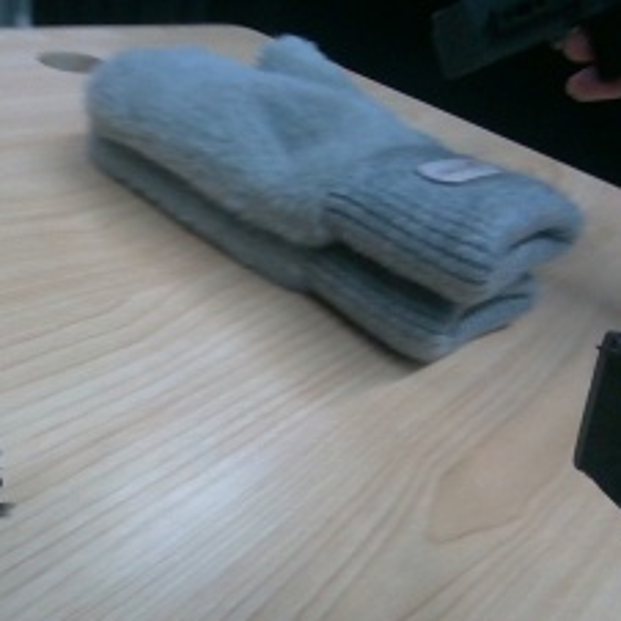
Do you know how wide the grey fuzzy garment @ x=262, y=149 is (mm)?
I'd estimate 83 mm.

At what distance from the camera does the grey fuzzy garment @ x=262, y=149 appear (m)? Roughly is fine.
The grey fuzzy garment @ x=262, y=149 sits about 0.23 m away.

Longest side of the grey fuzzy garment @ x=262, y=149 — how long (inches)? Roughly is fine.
8 in, roughly.

